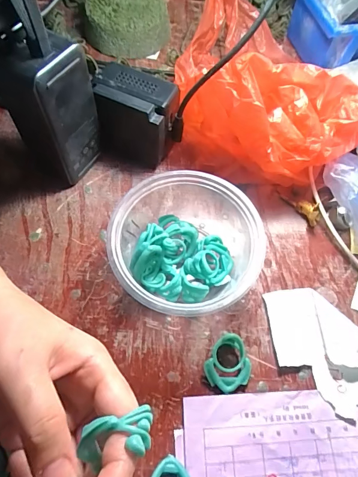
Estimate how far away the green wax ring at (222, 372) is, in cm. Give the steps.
Opposite edges: (227, 332), (227, 394)
Physical span: about 4.6 cm
Span in the image = 394 - 332 = 62 px
Focal length: about 350 px
Depth = focal length * physical span / span in the image = 350 * 4.6 / 62 = 26.0 cm
